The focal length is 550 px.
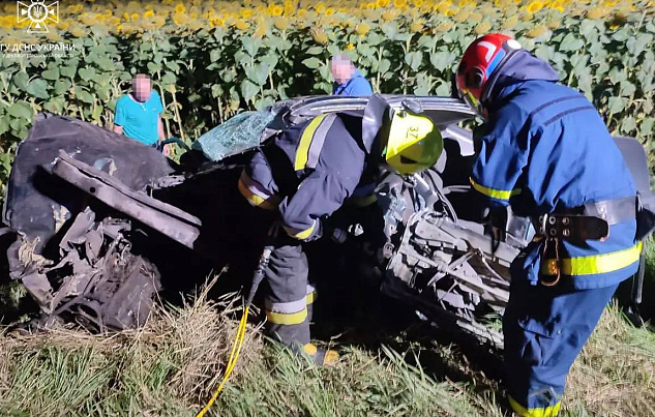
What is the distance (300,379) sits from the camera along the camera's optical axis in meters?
3.04

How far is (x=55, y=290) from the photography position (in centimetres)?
334

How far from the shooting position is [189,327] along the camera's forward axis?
325 centimetres

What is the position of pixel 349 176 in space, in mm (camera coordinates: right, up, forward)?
(110, 162, 2799)

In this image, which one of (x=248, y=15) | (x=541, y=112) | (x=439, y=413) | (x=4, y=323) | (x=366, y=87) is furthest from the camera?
(x=248, y=15)

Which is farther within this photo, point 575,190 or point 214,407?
point 214,407

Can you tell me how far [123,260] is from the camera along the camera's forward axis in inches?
133

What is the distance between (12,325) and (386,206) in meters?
2.53

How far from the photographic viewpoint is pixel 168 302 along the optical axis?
348 cm

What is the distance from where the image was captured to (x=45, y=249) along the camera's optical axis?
3.25 m

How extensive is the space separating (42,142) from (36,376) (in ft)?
4.45

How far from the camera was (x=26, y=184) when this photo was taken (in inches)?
125

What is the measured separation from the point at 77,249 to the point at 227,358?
109cm

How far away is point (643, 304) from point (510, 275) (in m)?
1.63

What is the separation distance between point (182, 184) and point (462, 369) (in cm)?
207

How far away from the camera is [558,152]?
94.4 inches

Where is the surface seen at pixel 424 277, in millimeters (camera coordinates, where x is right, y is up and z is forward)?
(575, -410, 3274)

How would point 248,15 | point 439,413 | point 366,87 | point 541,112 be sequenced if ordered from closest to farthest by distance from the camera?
point 541,112 → point 439,413 → point 366,87 → point 248,15

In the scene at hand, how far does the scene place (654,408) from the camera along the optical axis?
9.67 feet

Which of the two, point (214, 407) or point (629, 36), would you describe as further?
point (629, 36)

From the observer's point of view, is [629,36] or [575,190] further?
[629,36]

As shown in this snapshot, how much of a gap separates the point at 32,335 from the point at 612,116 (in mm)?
5834

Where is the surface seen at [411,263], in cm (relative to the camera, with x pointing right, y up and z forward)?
(48, -32, 318)
